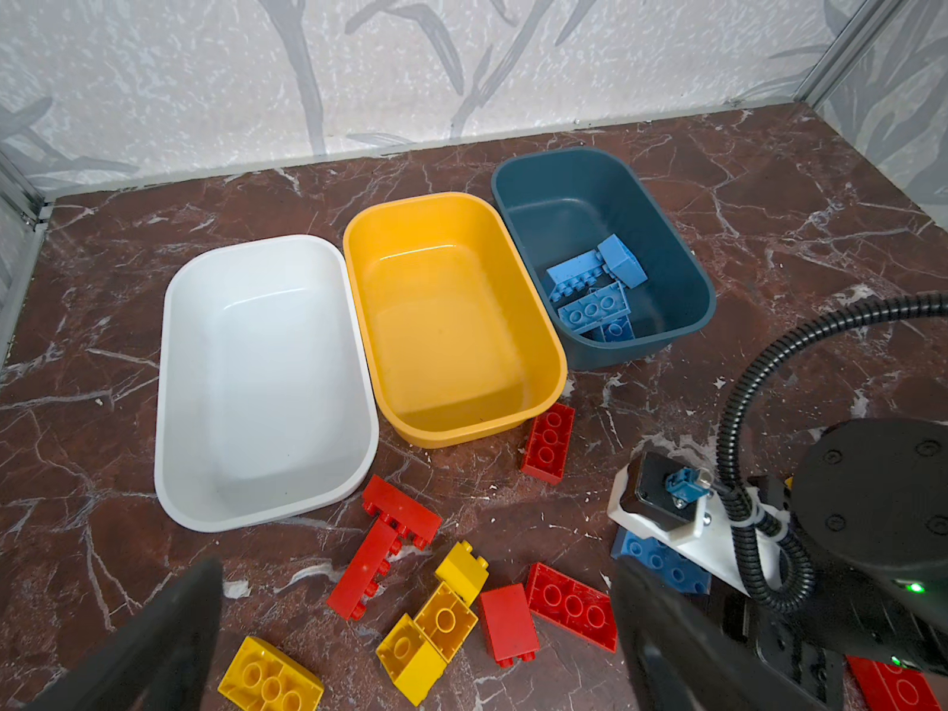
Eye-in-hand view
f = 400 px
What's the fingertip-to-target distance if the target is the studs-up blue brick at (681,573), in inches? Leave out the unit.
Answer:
12.2
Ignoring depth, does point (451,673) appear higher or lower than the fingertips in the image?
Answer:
lower
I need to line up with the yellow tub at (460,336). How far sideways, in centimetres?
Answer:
right: 5.0
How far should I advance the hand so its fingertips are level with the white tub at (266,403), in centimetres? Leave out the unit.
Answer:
26.0
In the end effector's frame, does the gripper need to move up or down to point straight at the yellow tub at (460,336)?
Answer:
down
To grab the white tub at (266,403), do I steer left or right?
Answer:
left
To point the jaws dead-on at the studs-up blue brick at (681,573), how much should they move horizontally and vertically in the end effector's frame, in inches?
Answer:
right: 8.0, down: 7.4
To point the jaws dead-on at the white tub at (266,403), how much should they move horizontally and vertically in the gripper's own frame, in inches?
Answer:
left: 5.5, down: 4.8
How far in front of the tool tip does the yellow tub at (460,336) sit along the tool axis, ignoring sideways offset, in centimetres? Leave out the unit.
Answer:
31.8
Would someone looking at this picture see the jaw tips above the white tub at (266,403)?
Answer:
no
